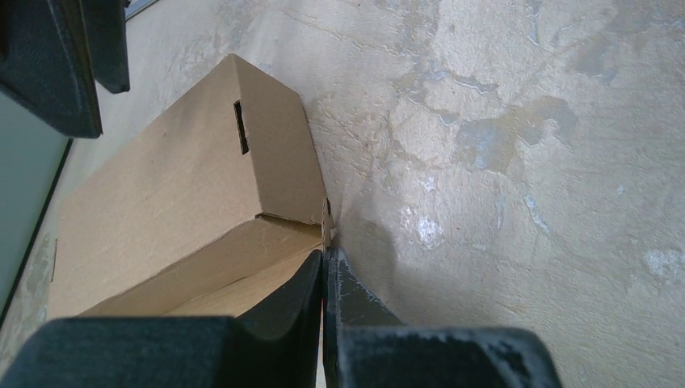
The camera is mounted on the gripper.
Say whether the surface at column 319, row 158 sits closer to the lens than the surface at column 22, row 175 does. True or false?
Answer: true
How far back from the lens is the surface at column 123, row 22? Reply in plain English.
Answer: 18.6 centimetres, roughly.
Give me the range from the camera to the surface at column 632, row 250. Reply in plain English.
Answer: Somewhere near 11.7 centimetres.
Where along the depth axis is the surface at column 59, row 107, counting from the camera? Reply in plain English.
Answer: It's about 13.2 centimetres away.
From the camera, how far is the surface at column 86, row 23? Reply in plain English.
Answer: 18.0 centimetres or so.
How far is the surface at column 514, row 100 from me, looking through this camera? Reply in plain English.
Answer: Somewhere near 15.1 centimetres.
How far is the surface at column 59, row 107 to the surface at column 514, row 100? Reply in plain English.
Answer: Roughly 18.5 centimetres in a straight line.
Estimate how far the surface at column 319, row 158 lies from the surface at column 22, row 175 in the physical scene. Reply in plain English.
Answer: That's roughly 36.6 centimetres.
